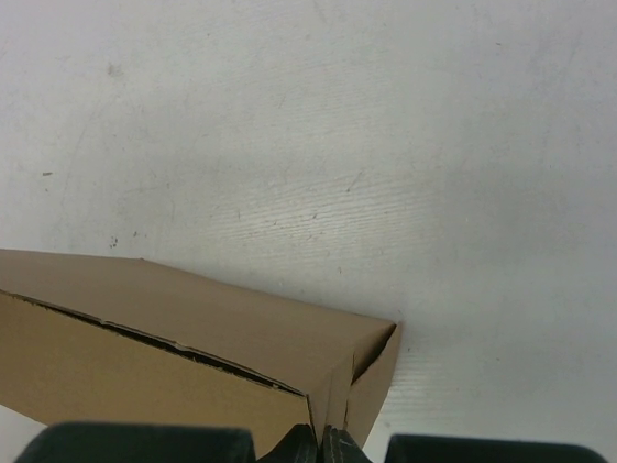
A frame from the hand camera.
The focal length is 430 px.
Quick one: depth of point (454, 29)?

It's roughly 10.0 inches from the lens.

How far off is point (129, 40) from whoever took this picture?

About 12.2 inches.

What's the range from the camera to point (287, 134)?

About 11.1 inches from the camera.

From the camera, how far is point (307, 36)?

Point (307, 36) sits about 10.9 inches away.

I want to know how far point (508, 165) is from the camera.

I'd estimate 9.8 inches.

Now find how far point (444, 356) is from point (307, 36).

Close to 8.6 inches.

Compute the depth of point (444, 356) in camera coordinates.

That's 10.2 inches.

